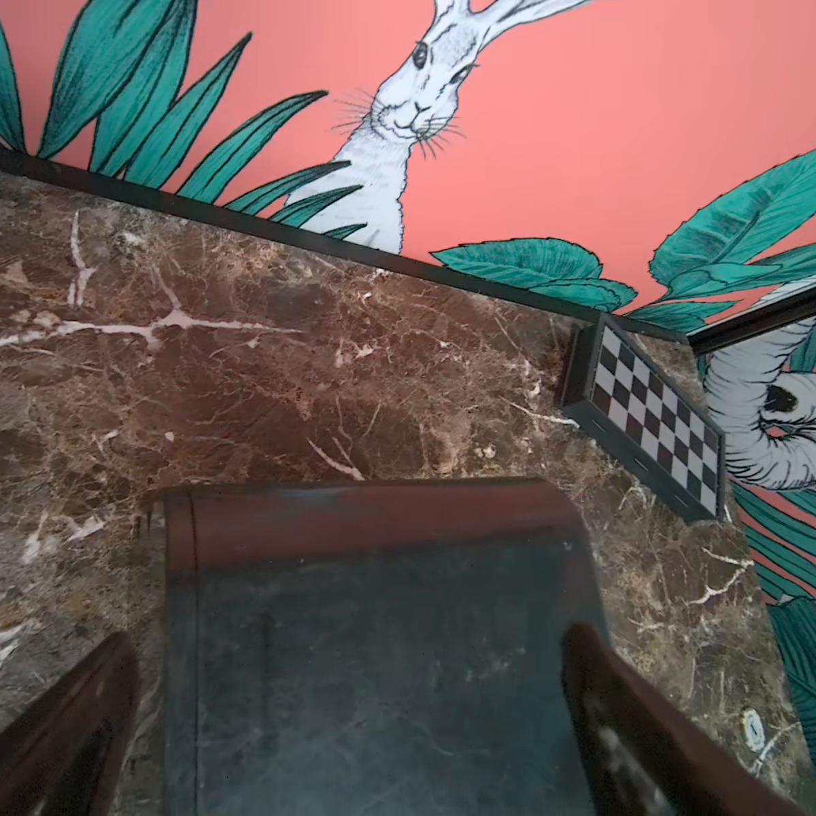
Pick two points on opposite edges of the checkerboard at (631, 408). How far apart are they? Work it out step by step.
True size ≈ 25.4 cm
Endpoints: (570, 349), (720, 494)
Size in the image = √((720 - 570)² + (494 - 349)²) = 209 px
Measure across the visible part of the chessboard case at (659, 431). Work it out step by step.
True size ≈ 25.6 cm
Endpoints: (569, 349), (721, 488)
Size in the image = √((721 - 569)² + (488 - 349)²) = 206 px
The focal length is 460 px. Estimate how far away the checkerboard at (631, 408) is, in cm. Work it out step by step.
Distance = focal length × true size / size in the image = 460 × 25.4 / 209 = 55.9 cm
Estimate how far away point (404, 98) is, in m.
0.345
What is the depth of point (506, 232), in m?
0.491
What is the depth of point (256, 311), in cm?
38.0
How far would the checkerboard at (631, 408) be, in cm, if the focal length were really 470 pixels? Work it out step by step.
Distance = focal length × true size / size in the image = 470 × 25.4 / 209 = 57.1 cm
